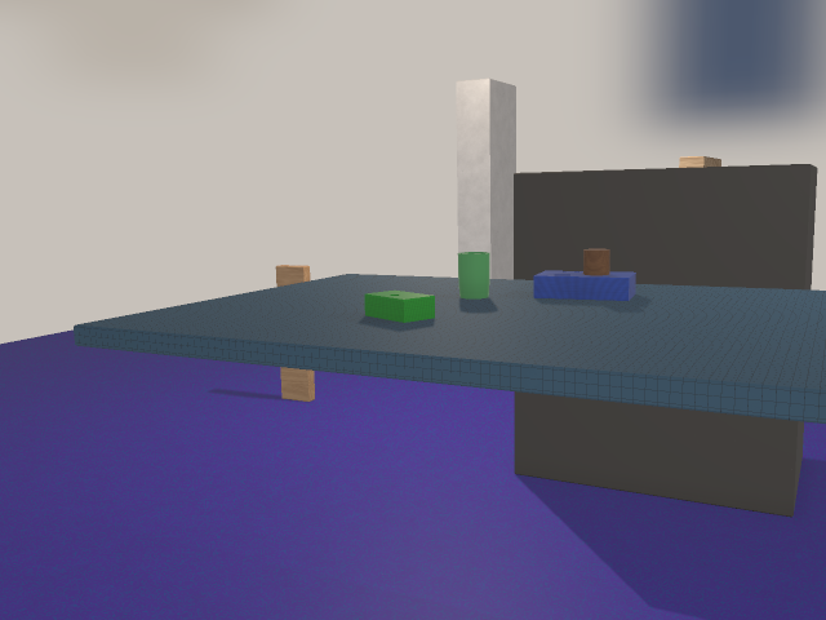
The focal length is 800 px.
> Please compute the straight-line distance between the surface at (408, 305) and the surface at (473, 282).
0.24 m
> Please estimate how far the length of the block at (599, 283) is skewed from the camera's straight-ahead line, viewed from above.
67°
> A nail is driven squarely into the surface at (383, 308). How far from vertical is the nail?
90°
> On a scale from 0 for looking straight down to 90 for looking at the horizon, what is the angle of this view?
81°
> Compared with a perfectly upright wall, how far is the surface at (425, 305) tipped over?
0°
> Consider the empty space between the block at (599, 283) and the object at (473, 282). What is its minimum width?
0.07 m
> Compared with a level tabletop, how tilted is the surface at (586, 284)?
90°
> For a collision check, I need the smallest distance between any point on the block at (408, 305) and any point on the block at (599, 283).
0.24 m
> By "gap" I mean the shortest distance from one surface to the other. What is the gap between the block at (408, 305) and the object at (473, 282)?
0.16 m
